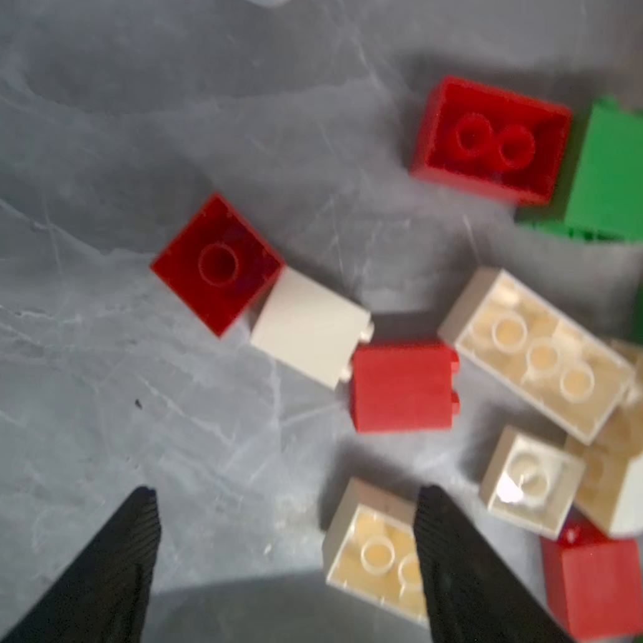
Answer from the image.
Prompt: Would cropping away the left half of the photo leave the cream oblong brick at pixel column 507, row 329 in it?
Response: Yes.

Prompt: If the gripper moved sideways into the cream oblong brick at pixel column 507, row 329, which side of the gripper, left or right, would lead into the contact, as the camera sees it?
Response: Right.

